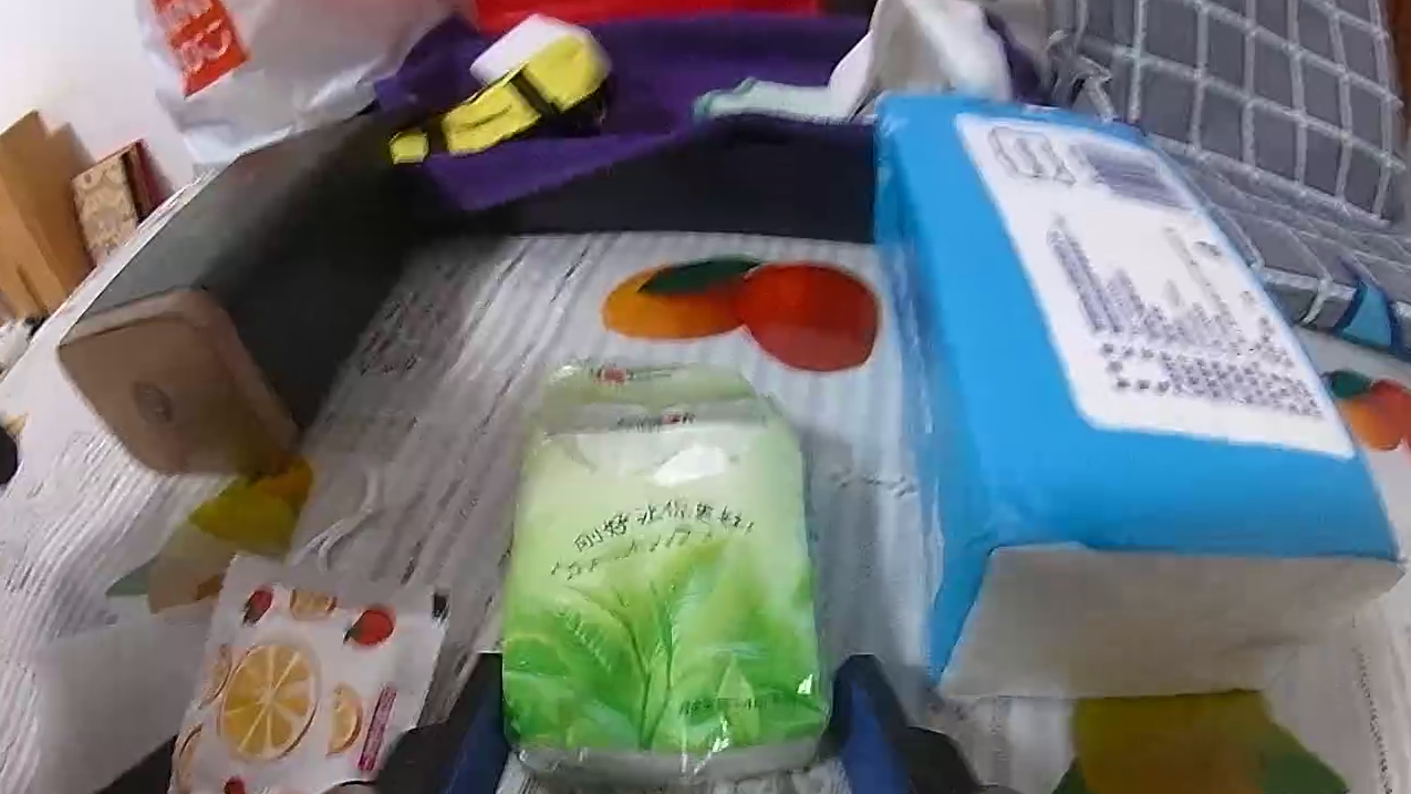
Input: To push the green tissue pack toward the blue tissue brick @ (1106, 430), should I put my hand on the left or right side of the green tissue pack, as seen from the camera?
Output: left
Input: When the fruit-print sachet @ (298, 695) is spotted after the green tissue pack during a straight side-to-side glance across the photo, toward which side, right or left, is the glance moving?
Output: left
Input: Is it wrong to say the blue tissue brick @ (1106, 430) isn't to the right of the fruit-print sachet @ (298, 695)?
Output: yes
